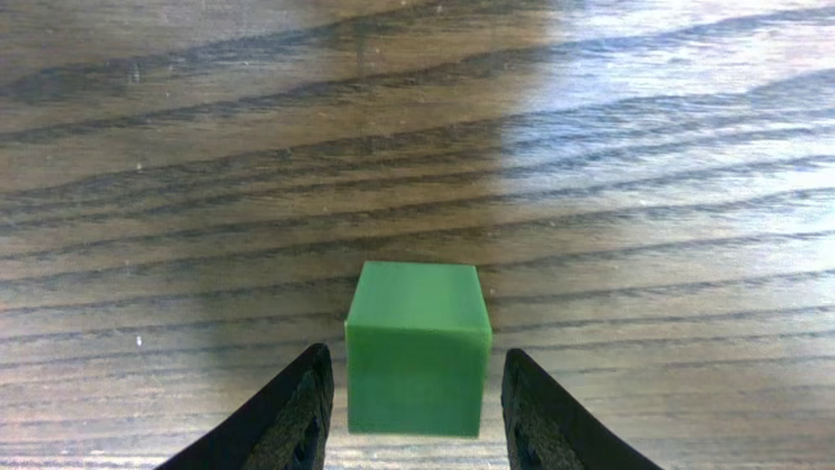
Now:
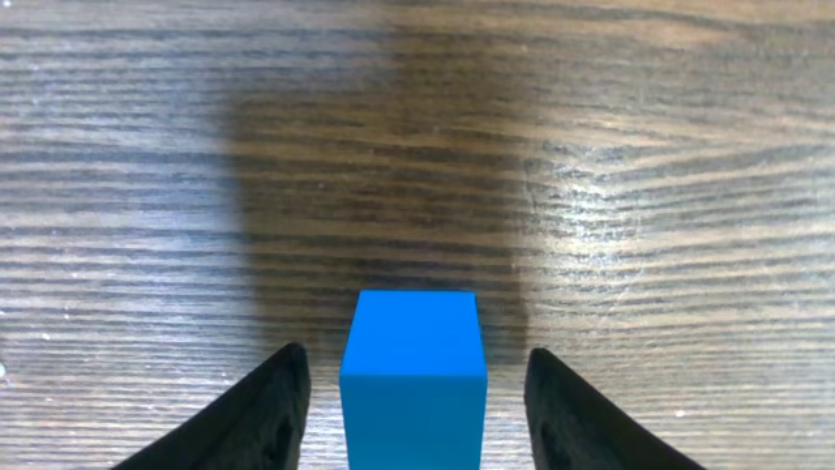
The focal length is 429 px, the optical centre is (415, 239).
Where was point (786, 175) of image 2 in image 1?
out of view
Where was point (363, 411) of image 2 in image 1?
moved
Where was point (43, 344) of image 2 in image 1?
out of view
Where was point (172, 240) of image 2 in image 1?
out of view
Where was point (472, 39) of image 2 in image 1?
out of view
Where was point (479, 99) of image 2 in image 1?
out of view
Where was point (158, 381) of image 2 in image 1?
out of view
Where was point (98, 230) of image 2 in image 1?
out of view
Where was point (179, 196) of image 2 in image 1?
out of view
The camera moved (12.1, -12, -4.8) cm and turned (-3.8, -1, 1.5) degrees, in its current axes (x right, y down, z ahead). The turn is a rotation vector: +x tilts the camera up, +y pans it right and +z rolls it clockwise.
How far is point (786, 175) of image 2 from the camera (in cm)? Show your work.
Match in image 1: out of view, so can't triangulate
Estimated depth ≈ 8.4 cm
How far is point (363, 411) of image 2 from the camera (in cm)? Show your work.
Match in image 1: it moved, so can't triangulate
Estimated depth ≈ 7.6 cm
